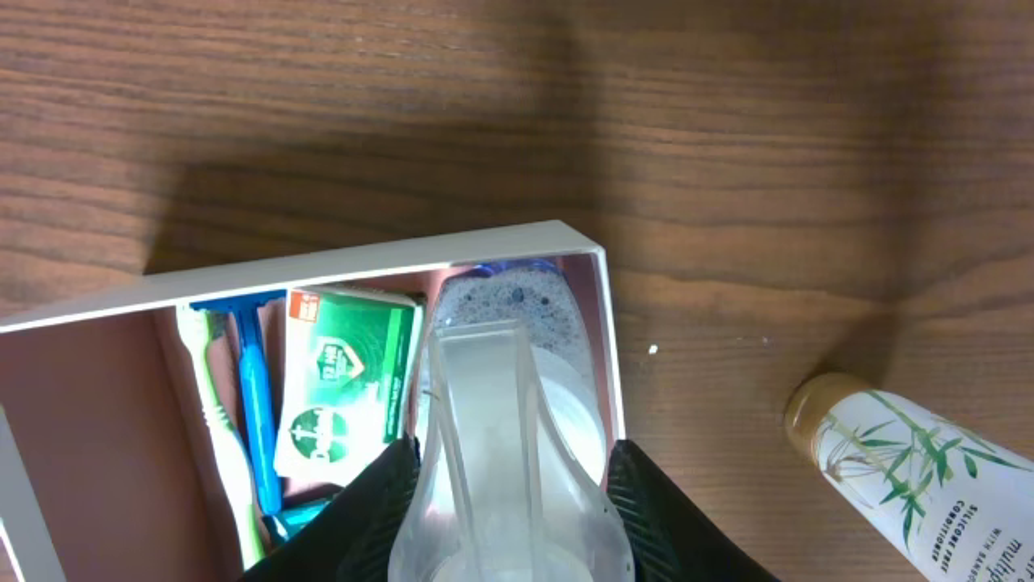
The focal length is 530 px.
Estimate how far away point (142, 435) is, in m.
0.22
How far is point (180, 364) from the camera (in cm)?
24.1
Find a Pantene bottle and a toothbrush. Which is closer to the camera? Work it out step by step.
Pantene bottle: pixel (934, 484), depth ≈ 18.1 cm
Toothbrush: pixel (191, 320), depth ≈ 21.7 cm
Comparison: 18.1 < 21.7
Answer: Pantene bottle
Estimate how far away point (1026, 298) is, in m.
0.26
